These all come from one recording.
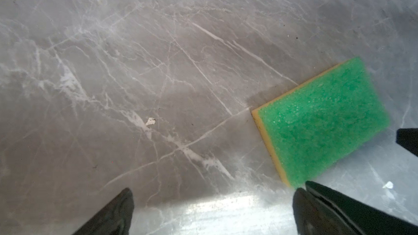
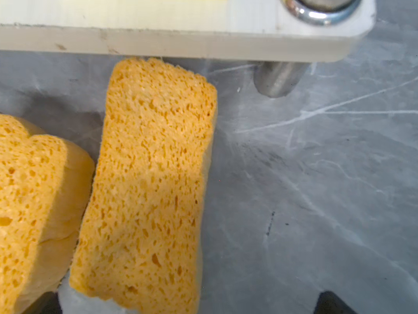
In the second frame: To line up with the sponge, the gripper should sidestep left.
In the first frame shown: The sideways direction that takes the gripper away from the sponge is left.
